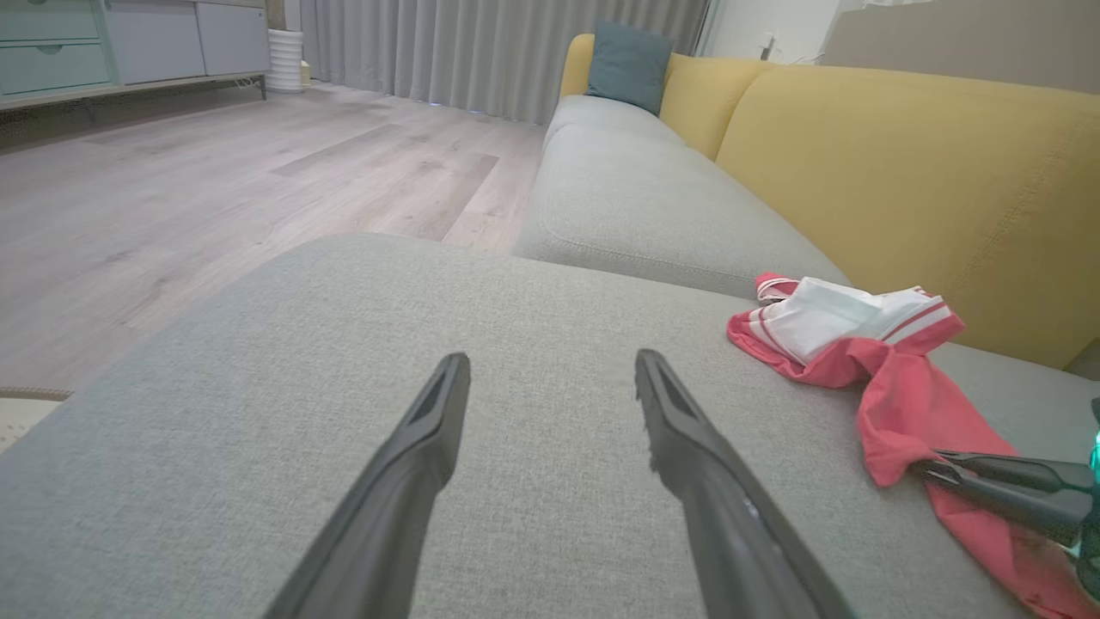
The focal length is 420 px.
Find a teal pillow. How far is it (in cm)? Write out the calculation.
Position in the image: (632, 52)
Edges: (592, 60), (664, 74)
Size in pixels = √((664 − 592)² + (74 − 60)²) = 73 px
Actual size ≈ 42.3 cm
Distance from the camera = focal length × actual size / size in pixels = 420 × 42.3 / 73 = 243.4 cm
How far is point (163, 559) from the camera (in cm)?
16.3
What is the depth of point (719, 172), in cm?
117.3
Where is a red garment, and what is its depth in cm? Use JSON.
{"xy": [918, 415], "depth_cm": 26.9}
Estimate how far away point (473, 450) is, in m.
0.226
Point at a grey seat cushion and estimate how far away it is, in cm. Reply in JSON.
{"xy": [174, 484], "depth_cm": 18.8}
